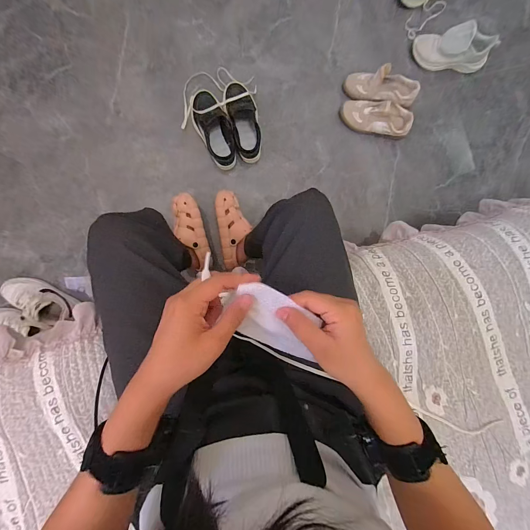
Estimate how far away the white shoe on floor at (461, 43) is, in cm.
87.2
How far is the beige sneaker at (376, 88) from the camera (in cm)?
88.4
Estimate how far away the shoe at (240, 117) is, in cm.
89.4
